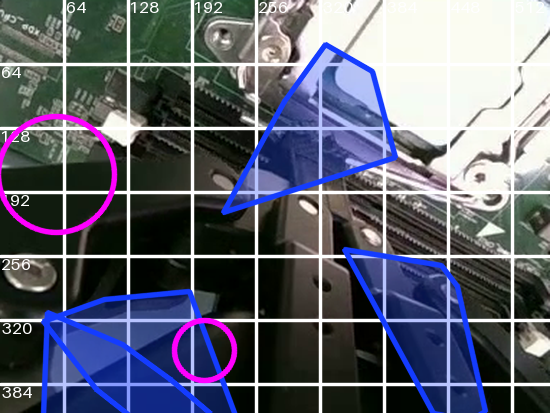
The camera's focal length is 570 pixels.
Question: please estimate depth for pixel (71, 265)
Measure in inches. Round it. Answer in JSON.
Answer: {"result_in": 3}

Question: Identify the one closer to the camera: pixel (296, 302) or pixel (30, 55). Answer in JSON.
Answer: {"result": "pixel (296, 302)"}

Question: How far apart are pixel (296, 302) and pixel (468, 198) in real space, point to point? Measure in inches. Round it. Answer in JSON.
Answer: {"result_in": 4}

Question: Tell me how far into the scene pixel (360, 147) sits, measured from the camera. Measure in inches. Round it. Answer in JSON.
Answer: {"result_in": 6}

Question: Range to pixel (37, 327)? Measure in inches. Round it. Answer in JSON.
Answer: {"result_in": 3}

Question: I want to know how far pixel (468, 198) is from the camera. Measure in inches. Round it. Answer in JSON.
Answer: {"result_in": 7}

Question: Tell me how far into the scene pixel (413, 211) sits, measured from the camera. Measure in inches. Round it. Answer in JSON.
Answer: {"result_in": 7}

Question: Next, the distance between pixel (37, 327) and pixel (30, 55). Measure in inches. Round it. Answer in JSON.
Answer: {"result_in": 4}

